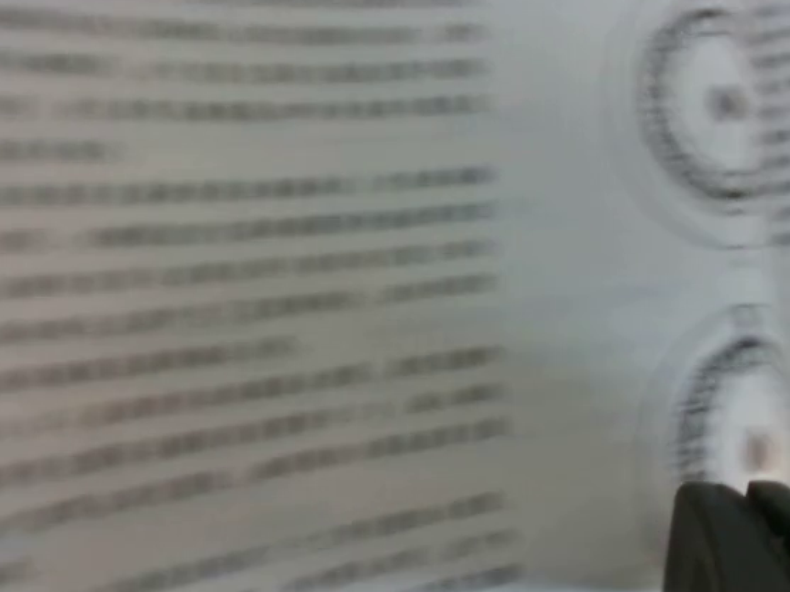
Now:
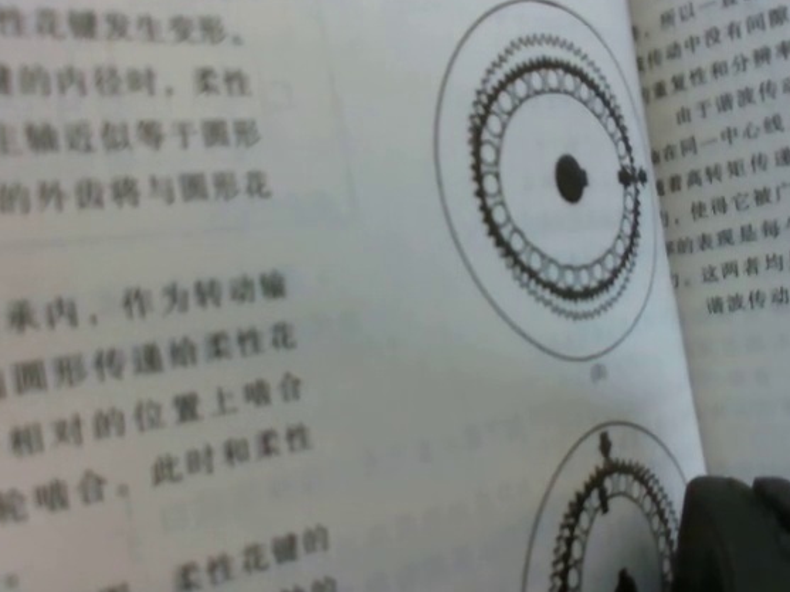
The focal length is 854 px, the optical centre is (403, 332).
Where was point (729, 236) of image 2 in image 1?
[786, 183]
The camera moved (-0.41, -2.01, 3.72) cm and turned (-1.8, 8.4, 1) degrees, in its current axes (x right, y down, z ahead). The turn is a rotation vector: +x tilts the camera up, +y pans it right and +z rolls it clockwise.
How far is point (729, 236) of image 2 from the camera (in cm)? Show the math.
In image 1: (786, 183)
Lens distortion: small
With the camera's turn undone = (786, 183) rotated by (1.8, -8.4, -1) degrees = (643, 158)
Parallax in x = 643 - 729 = -86 px
Pixels from centre = 643 - 403 = 240 px
Depth = (focal length * move right - pixels from centre * move ahead) / parallax = (854 * (-0.41) - 240 * 3.72) / (-86) = (-350.14 - 892.8) / (-86) = -1242.94 / (-86) = 14.5 cm
